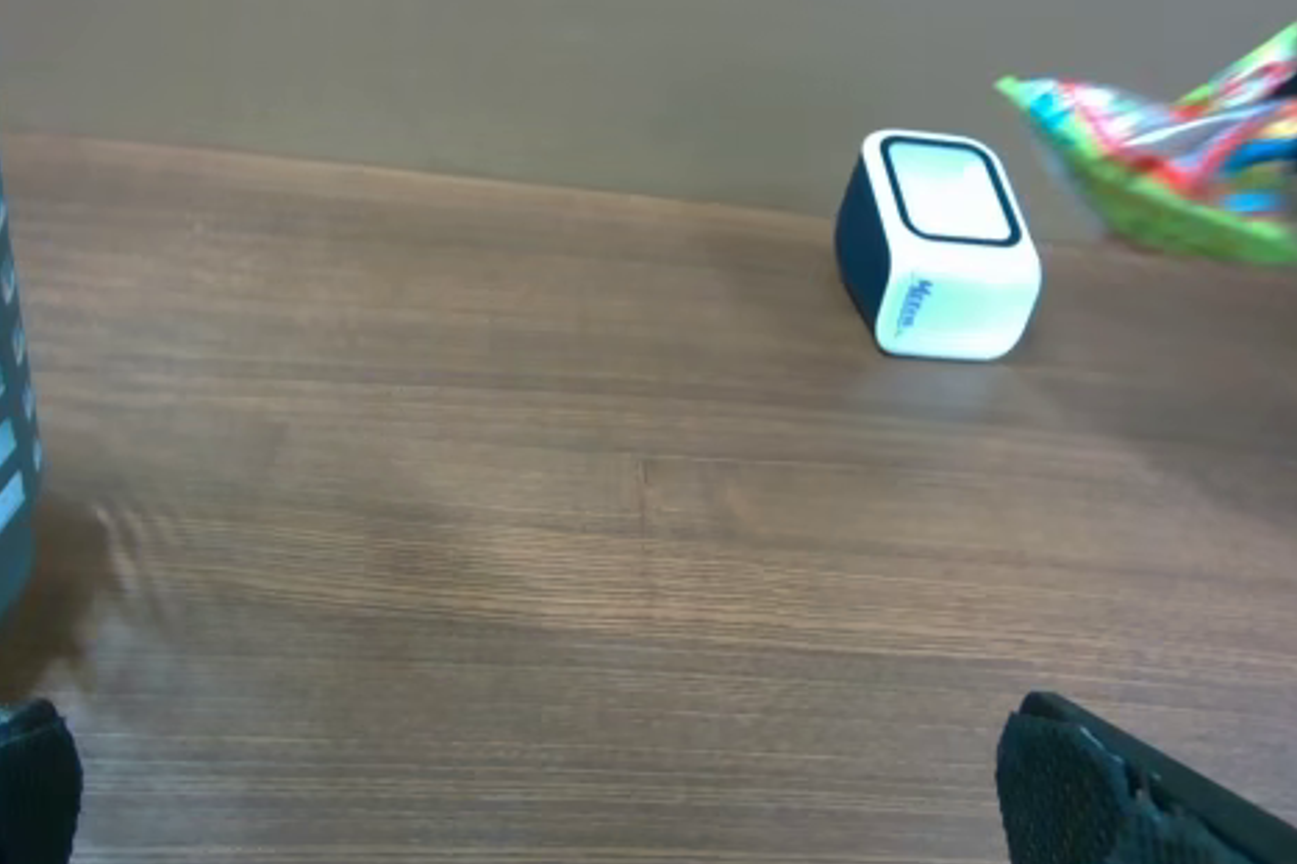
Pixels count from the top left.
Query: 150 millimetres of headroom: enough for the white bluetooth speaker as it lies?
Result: yes
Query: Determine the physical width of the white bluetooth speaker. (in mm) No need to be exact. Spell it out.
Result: one hundred six millimetres
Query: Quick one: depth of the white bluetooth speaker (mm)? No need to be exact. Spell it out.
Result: four hundred eighty-three millimetres
